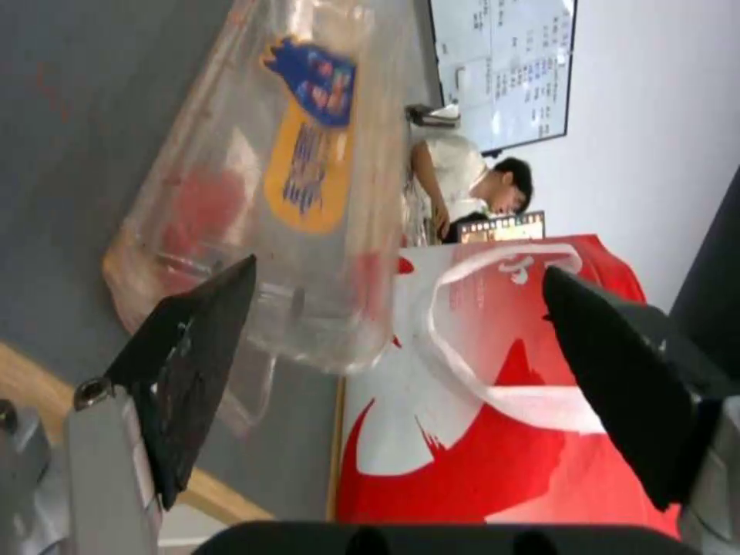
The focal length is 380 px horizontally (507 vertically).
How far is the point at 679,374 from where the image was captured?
0.07 meters

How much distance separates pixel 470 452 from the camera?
297mm

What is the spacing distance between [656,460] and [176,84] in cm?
23.3

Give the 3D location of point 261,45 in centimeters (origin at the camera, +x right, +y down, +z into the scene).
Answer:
(-8.0, -13.1, 28.0)

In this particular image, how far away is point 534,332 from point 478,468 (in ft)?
0.30

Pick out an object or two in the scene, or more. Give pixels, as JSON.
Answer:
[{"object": "box", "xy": [294, 176]}]

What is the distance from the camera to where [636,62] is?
104.22 inches

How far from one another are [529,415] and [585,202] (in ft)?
11.71

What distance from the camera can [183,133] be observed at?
0.20 metres

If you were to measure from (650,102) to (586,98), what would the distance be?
1.482 ft

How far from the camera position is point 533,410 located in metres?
0.26

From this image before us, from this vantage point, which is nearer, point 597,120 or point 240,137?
point 240,137

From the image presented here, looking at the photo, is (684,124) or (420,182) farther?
(684,124)

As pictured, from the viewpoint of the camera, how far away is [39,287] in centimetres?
13.1

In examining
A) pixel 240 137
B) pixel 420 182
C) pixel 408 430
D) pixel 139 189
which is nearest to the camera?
pixel 139 189

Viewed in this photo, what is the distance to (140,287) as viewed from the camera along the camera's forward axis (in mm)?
155

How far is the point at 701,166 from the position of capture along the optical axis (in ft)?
9.67

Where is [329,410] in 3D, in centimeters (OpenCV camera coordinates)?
(-3.7, 9.5, 36.3)
